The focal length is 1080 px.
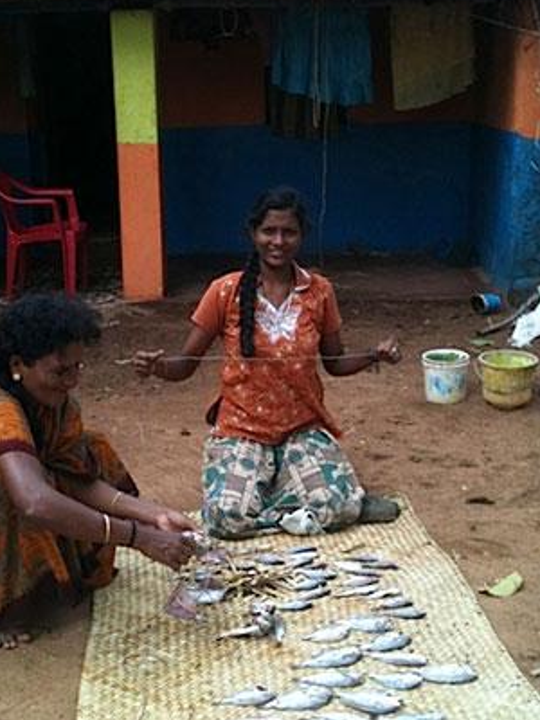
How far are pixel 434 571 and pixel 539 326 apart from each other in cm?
392

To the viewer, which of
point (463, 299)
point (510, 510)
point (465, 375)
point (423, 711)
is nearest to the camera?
point (423, 711)

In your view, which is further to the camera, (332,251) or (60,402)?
(332,251)

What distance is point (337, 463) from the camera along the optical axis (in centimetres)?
464

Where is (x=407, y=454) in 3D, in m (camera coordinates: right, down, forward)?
(0.73, 0.50, 5.71)

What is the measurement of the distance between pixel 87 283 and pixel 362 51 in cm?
315

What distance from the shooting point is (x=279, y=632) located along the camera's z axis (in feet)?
12.3

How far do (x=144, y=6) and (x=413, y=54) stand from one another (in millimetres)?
2447

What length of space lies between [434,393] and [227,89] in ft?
17.1

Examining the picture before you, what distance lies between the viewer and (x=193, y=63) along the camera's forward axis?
34.6 feet

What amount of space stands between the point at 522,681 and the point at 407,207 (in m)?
7.81

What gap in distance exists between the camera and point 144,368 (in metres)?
4.26

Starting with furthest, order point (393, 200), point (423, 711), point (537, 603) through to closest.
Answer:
point (393, 200) > point (537, 603) > point (423, 711)

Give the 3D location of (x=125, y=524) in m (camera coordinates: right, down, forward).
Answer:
(-0.48, 0.55, 3.53)

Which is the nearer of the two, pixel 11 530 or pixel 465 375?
pixel 11 530

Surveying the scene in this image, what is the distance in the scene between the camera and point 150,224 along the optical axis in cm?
903

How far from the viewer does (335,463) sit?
182 inches

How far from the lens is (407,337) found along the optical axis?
818 cm

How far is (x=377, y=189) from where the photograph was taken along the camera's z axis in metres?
10.7

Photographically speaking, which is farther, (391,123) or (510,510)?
(391,123)

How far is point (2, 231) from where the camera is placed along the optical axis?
426 inches

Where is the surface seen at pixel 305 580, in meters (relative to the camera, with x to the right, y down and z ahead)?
(0.13, 0.84, 4.10)

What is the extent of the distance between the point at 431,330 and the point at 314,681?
17.0ft
